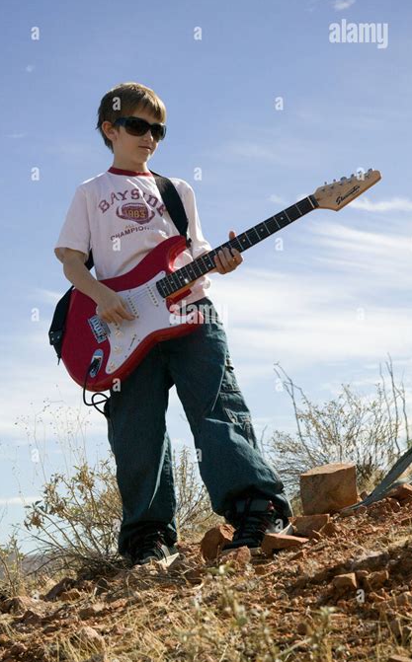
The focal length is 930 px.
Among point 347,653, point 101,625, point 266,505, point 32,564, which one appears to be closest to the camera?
point 347,653

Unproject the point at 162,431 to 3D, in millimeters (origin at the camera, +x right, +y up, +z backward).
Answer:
(-233, -541, -4993)

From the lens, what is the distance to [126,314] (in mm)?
4756

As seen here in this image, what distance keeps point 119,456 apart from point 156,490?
27cm

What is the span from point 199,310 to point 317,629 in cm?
247

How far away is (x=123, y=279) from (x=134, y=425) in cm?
78

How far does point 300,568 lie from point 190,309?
1608mm

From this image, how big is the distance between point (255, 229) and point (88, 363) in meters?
1.13

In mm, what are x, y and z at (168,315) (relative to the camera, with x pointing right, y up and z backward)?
(-193, 81, -4781)

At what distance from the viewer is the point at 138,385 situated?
4924mm

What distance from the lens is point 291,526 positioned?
187 inches

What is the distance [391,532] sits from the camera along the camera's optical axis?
4.03 m

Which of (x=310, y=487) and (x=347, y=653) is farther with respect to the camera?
(x=310, y=487)

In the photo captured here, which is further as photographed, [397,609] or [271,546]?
[271,546]

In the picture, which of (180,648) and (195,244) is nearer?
(180,648)

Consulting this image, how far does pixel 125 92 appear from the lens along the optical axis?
5127 mm

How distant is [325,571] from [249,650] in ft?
2.70

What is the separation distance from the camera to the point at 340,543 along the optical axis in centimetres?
414

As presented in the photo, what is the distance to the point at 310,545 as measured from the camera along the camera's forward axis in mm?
4326

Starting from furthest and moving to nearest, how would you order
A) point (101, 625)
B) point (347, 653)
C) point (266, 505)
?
1. point (266, 505)
2. point (101, 625)
3. point (347, 653)

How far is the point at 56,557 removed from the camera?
18.8 ft

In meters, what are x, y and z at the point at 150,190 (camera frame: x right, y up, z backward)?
(-0.30, 0.76, -5.08)

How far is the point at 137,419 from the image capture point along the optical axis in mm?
4919
